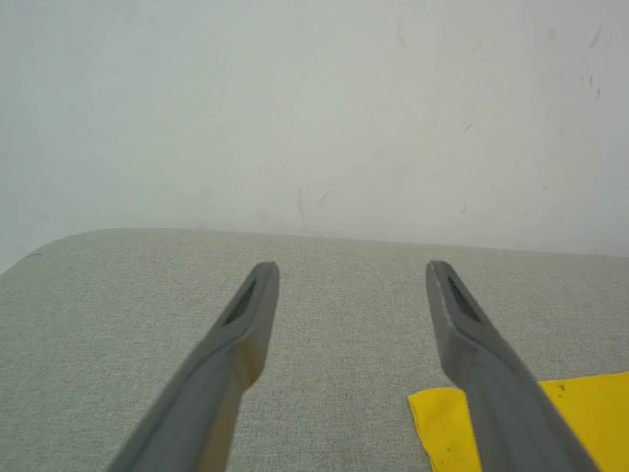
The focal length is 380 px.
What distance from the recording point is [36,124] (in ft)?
1.779

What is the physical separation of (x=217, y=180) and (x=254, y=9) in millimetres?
239

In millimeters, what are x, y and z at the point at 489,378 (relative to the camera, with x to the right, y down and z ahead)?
(31, 26, 65)

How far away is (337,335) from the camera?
0.296 m

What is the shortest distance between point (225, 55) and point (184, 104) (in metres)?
0.088

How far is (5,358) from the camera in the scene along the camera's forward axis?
0.293m

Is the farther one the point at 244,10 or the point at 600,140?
the point at 600,140

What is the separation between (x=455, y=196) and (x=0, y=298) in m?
0.553

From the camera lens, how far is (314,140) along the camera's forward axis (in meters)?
0.537

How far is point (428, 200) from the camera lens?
57.9 cm

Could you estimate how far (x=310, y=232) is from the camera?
62.0cm

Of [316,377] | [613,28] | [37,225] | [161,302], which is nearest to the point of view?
[316,377]

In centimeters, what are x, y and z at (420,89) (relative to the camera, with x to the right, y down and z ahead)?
(14.3, -19.8, 48.8)

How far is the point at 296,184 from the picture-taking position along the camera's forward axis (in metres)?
0.576

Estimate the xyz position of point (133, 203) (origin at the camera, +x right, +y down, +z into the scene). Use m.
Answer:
(-0.271, -0.049, 0.605)

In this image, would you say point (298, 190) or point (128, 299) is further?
point (298, 190)

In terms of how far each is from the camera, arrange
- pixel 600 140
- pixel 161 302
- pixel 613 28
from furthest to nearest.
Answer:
1. pixel 600 140
2. pixel 613 28
3. pixel 161 302

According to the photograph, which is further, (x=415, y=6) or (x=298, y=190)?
(x=298, y=190)

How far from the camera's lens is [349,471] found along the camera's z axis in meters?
0.209

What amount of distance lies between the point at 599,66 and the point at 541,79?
8.3 cm

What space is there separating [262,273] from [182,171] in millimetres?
516

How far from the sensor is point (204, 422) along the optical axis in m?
0.066

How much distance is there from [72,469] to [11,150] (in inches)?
20.23
